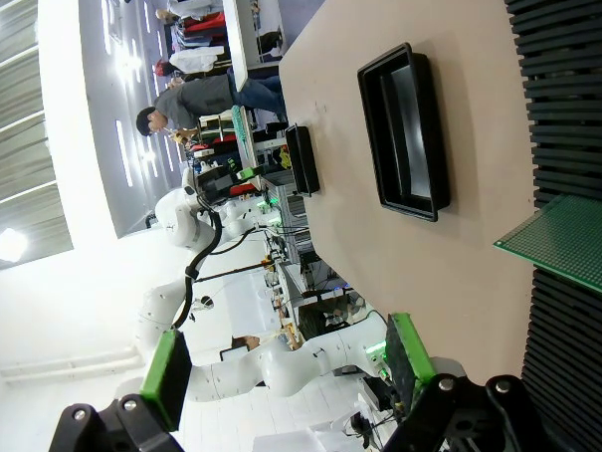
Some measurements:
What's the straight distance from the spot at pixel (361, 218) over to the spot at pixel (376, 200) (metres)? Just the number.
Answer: 0.090
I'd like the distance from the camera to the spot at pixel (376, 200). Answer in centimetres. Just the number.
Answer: 57.2
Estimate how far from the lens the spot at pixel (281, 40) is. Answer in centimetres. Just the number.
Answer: 411.3
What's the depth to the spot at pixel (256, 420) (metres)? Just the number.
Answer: 3.094
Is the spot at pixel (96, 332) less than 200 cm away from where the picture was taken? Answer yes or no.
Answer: No
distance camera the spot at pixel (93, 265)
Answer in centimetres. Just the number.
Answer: 395.4
